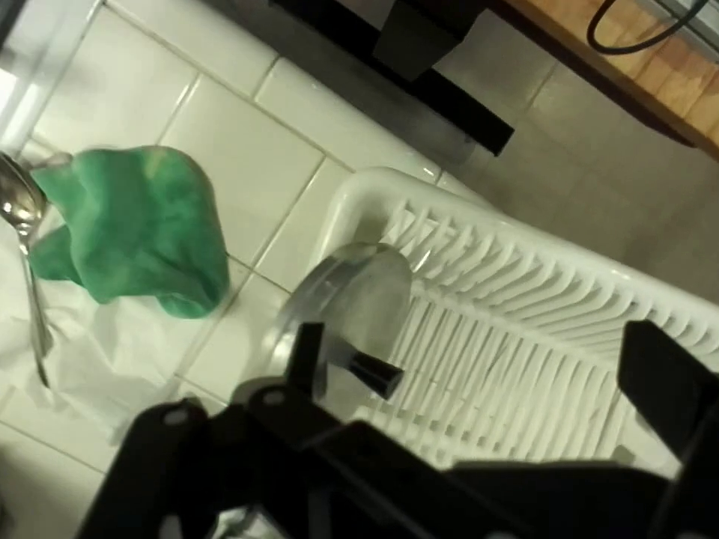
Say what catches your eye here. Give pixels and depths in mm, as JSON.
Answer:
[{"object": "green cloth", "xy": [137, 225], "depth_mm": 422}, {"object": "ribbed rack", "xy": [564, 257], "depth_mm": 343}, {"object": "loose spoon", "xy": [13, 194], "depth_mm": 418}]

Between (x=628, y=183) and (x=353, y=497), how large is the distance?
1.631 metres

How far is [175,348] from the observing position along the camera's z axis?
464mm

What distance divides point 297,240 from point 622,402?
0.323 metres

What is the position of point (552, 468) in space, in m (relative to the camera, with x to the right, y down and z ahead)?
(0.034, 0.035, 0.095)

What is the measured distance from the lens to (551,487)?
3.53 inches

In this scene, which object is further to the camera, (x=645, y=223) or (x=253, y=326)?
(x=645, y=223)

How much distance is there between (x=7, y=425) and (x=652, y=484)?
0.514m

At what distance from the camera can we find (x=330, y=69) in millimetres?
1369

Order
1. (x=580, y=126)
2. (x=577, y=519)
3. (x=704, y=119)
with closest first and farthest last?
(x=577, y=519)
(x=704, y=119)
(x=580, y=126)

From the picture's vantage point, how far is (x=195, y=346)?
0.468 meters

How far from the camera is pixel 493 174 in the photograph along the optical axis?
1468 mm

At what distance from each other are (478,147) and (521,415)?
1075mm

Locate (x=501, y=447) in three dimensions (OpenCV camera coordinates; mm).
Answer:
(128, 160, 490)

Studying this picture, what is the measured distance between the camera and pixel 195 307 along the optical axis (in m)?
0.444

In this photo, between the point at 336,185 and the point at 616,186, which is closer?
the point at 336,185

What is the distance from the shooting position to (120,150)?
1.397ft

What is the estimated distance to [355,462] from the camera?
0.088 meters
